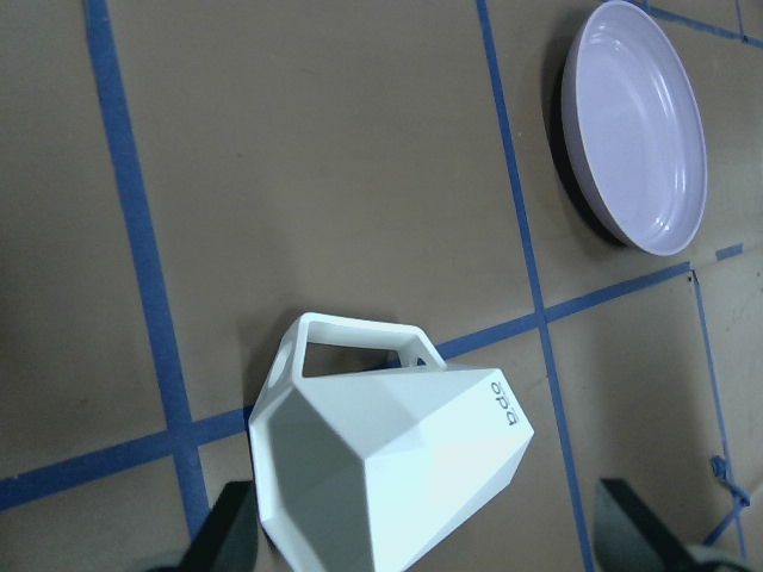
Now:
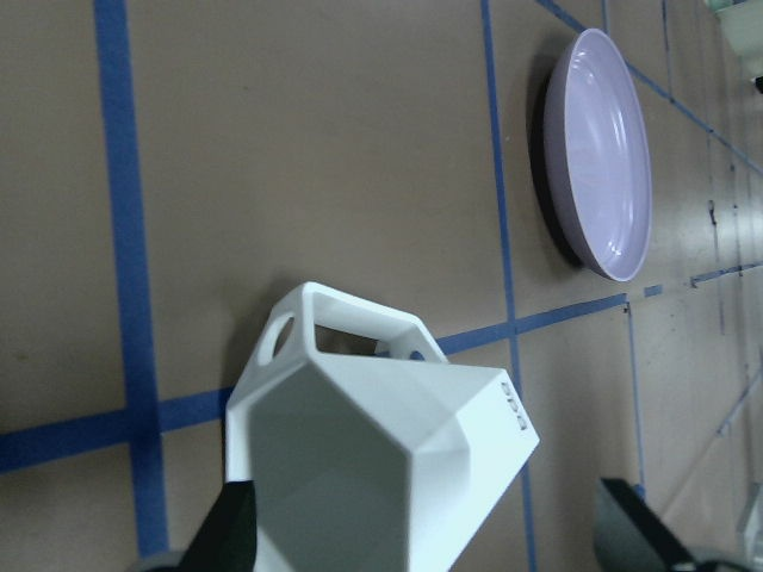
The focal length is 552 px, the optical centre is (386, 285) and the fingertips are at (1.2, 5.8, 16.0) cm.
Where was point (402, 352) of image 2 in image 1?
[409, 359]
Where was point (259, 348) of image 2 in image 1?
[271, 372]
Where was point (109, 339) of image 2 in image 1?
[148, 378]
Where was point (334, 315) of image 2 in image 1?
[336, 336]
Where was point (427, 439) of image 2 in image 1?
[384, 446]
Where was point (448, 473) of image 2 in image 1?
[408, 473]
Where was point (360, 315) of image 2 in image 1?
[361, 333]
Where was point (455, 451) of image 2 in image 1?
[415, 454]
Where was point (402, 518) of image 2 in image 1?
[362, 513]
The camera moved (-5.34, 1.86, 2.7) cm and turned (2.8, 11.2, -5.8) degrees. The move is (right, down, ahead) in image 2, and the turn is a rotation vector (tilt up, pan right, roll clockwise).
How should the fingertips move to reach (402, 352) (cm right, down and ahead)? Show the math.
In image 1: (409, 359)
Lens distortion: small
Without the rotation = (409, 359) rotated by (-2.8, -11.2, 5.8) degrees = (291, 384)
Parallax in x = 291 - 402 = -111 px
Pixels from centre = 291 - 386 = -95 px
Depth = (focal length * move right - pixels from centre * move ahead) / parallax = (552 * (-5.34) - (-95) * 2.7) / (-111) = (-2947.68 - (-256.5)) / (-111) = -2691.18 / (-111) = 24.2 cm
Right of the camera = (x - centre x) * depth / focal length = (402 - 386) * 24.2 / 552 = 0.7 cm
Down from the camera = (y - centre y) * depth / focal length = (352 - 285) * 24.2 / 552 = 2.9 cm
From the fingertips = (right, down, depth) - fingertips = (0.7, 2.9, 24.2) - (1.2, 5.8, 16.0) = (-0.5, -2.9, 8.2) cm
Between the fingers? no
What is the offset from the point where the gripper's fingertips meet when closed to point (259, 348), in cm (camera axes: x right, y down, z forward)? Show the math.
In image 1: (271, 372)
Lens distortion: small
Without the rotation = (271, 372) rotated by (-2.8, -11.2, 5.8) degrees = (140, 388)
Parallax in x = 140 - 259 = -119 px
Pixels from centre = 140 - 386 = -246 px
Depth = (focal length * move right - pixels from centre * move ahead) / parallax = (552 * (-5.34) - (-246) * 2.7) / (-119) = (-2947.68 - (-664.2)) / (-119) = -2283.48 / (-119) = 19.2 cm
Right of the camera = (x - centre x) * depth / focal length = (259 - 386) * 19.2 / 552 = -4.4 cm
Down from the camera = (y - centre y) * depth / focal length = (348 - 285) * 19.2 / 552 = 2.2 cm
From the fingertips = (right, down, depth) - fingertips = (-4.4, 2.2, 19.2) - (1.2, 5.8, 16.0) = (-5.6, -3.6, 3.2) cm
Between the fingers? no
